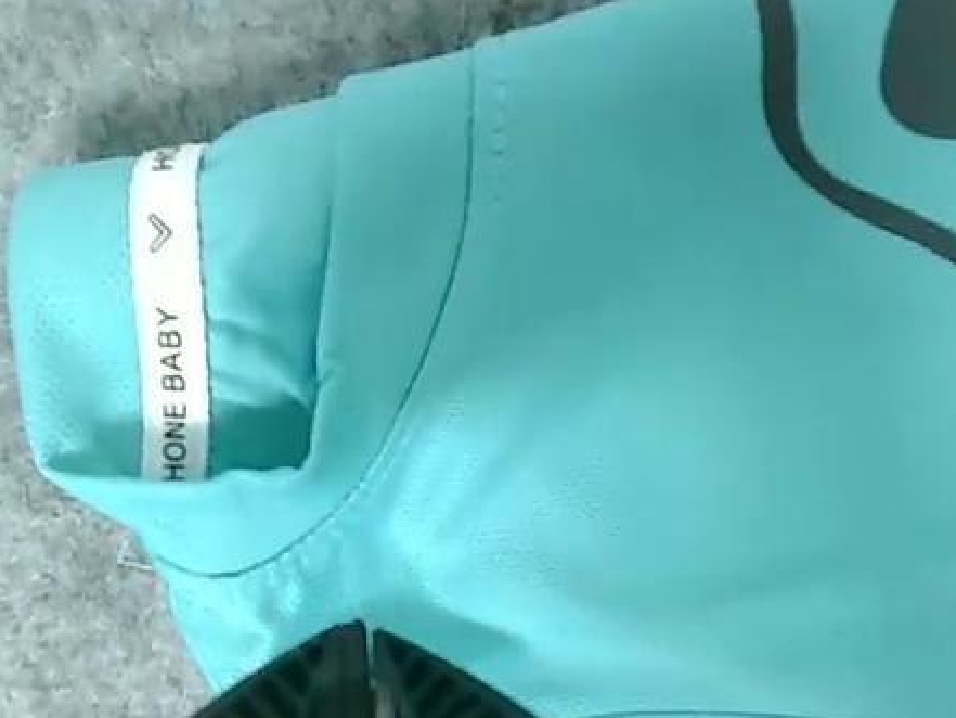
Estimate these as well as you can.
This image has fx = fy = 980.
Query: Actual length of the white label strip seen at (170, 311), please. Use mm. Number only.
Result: 49
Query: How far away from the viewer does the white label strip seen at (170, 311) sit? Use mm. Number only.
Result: 144
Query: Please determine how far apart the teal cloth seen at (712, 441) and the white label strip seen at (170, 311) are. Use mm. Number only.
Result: 86
